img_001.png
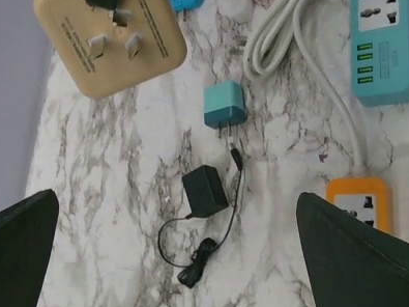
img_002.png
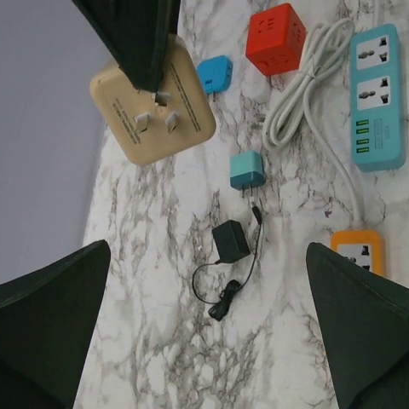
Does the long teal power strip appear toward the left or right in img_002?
right

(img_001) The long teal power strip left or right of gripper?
right

